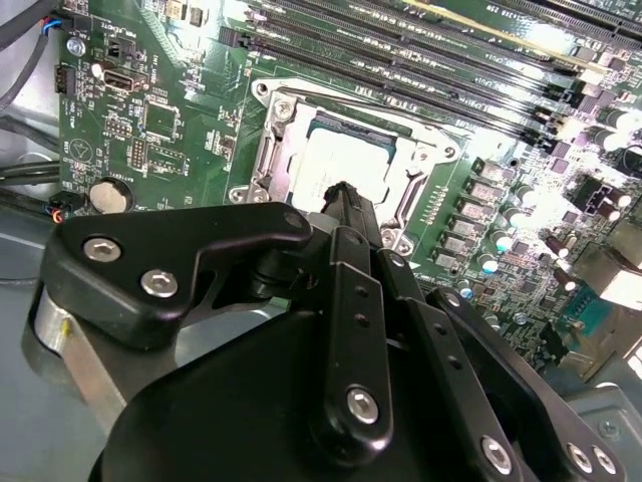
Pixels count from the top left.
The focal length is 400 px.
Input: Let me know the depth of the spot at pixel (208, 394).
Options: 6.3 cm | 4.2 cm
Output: 6.3 cm
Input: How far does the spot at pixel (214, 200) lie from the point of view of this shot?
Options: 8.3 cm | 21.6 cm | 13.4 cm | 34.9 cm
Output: 21.6 cm
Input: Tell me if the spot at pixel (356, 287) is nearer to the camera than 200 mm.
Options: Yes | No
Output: Yes
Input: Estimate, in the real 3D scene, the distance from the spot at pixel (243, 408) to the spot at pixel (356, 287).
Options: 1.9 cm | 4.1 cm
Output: 4.1 cm
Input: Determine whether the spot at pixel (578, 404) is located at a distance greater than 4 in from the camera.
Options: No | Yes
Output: Yes
